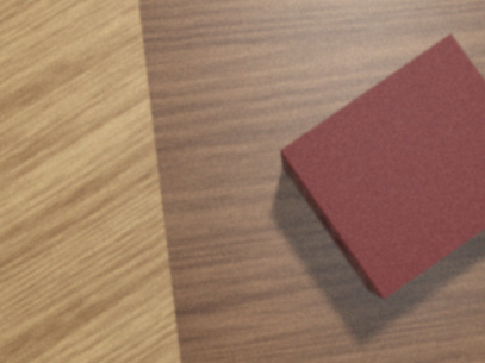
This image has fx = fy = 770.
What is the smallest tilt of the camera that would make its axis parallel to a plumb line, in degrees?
~6 degrees
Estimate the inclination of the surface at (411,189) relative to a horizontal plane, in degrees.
~0 degrees
